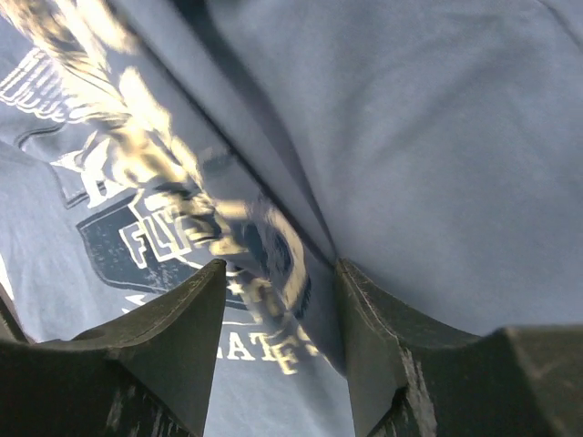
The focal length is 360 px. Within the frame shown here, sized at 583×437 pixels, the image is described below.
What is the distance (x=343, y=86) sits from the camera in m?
0.131

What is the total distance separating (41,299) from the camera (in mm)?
248

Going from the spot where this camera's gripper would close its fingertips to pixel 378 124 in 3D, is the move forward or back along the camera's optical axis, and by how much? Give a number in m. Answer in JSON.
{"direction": "back", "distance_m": 0.020}

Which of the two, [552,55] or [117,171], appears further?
[117,171]

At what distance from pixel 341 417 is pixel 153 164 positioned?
5.83 inches

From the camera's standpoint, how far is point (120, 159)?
0.584 feet

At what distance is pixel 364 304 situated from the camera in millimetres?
94

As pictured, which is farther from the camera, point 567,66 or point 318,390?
point 318,390

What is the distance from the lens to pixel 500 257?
0.123 meters

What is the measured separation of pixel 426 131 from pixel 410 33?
0.033 m

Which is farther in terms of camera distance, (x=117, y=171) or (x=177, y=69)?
(x=117, y=171)

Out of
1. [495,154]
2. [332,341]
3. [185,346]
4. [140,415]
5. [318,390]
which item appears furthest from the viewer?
[318,390]

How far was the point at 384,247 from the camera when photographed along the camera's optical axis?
138mm

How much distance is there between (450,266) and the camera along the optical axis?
13.2cm

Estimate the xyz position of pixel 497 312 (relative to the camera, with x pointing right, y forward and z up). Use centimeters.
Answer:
(7.5, 13.0, -3.4)

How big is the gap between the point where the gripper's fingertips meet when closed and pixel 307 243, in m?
0.015

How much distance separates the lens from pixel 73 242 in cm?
21.8

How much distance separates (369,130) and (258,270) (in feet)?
0.248

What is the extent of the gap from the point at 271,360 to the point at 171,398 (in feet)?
0.305

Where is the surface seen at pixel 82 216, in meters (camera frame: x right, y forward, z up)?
(-0.123, 0.205, 0.002)

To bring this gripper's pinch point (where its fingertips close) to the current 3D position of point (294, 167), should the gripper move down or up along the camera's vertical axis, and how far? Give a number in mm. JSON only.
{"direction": "up", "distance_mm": 42}

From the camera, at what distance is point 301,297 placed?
0.147m

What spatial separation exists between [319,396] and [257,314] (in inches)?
1.89

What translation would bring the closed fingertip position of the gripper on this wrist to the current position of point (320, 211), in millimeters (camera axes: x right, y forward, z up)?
(17, 0, 23)

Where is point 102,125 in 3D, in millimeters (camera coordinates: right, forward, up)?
(-98, 182, 49)

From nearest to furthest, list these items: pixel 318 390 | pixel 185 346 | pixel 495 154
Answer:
pixel 185 346 < pixel 495 154 < pixel 318 390
